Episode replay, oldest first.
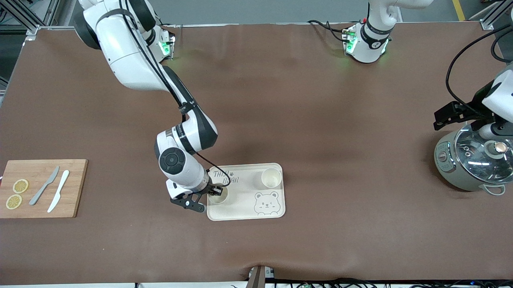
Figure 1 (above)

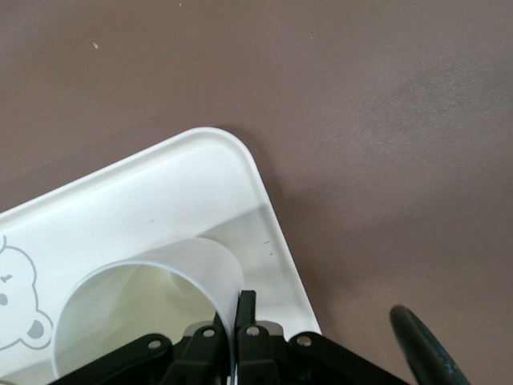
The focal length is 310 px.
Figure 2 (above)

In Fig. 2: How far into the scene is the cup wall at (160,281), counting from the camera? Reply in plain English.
In camera coordinates, the cup wall at (160,281) has a depth of 7.7 inches.

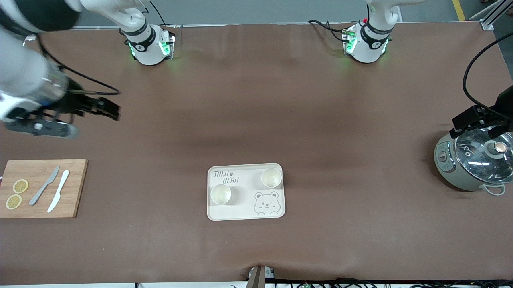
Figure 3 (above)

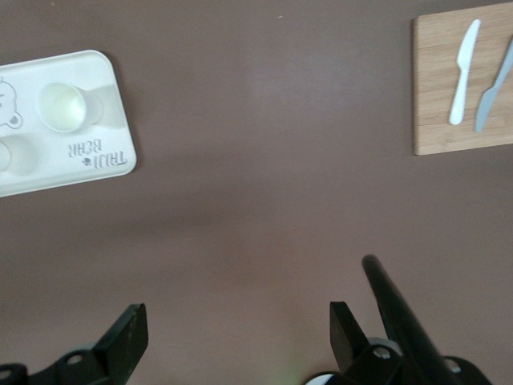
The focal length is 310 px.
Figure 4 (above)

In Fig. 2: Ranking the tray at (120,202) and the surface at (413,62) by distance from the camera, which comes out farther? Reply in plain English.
Of the two, the tray at (120,202) and the surface at (413,62), the farther is the tray at (120,202).

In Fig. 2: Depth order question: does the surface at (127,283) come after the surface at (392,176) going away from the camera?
no

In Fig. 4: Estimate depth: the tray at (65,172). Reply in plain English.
Looking through the camera, the tray at (65,172) is about 23.0 inches away.

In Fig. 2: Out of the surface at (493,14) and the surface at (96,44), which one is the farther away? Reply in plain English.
Of the pair the surface at (493,14) and the surface at (96,44), the one farther out is the surface at (96,44).

